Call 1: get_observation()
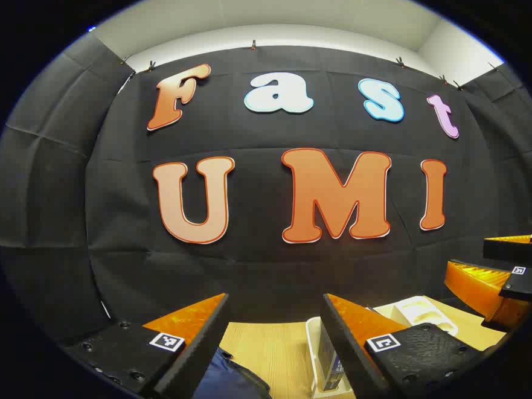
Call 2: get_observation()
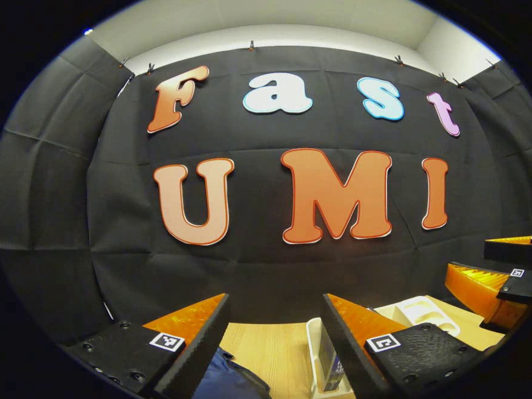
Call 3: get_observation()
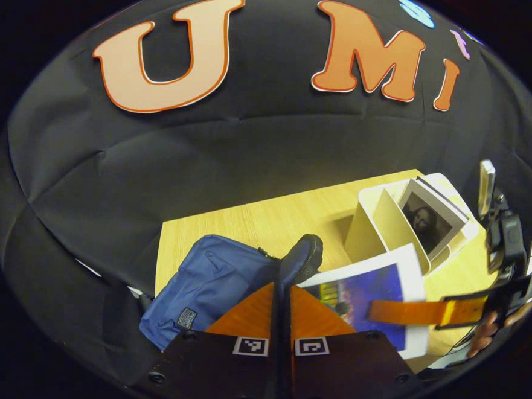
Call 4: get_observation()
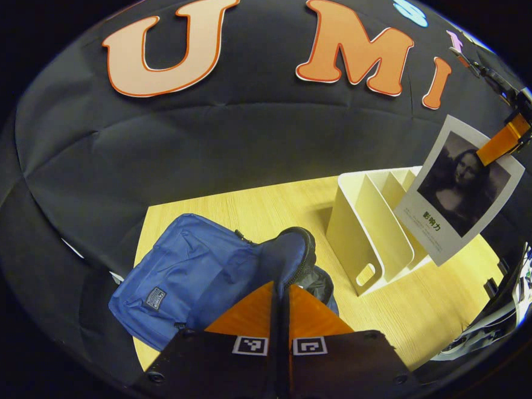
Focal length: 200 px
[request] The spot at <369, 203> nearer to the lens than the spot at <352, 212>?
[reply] No
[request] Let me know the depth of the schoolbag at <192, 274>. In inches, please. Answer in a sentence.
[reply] I'd estimate 13 inches.
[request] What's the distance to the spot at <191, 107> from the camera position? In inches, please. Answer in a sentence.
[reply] It's 15 inches away.
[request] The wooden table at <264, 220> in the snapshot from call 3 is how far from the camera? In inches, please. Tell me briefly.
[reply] Estimated at 24 inches.
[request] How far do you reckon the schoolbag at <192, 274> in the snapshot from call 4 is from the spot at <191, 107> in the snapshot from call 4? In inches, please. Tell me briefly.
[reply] roughly 16 inches
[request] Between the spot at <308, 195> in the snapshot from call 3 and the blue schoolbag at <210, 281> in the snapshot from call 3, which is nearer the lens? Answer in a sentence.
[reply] I'd say the blue schoolbag at <210, 281> in the snapshot from call 3.
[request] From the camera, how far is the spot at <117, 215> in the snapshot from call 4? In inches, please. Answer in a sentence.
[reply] It's 20 inches away.
